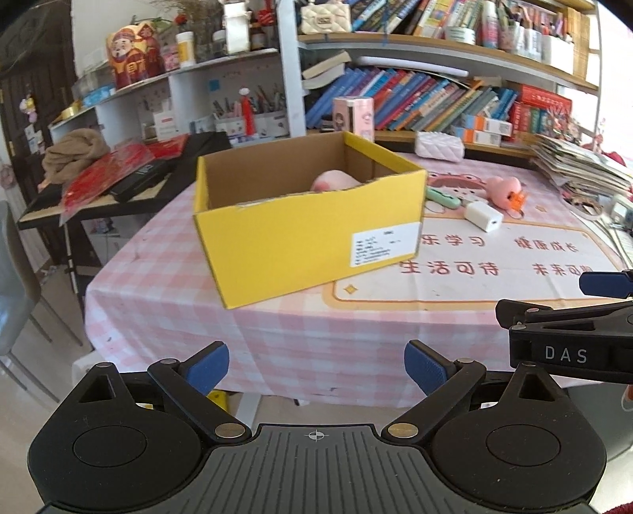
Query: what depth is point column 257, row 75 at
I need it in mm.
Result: 892 mm
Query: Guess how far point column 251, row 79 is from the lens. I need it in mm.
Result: 905 mm
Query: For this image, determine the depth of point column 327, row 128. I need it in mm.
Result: 765 mm
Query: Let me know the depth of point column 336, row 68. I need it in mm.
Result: 664 mm
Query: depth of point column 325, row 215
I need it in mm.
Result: 281 mm
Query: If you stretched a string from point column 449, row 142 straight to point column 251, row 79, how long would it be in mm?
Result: 746 mm
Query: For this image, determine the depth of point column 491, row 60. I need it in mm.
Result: 592 mm
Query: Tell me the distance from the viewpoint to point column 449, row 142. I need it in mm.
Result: 639 mm
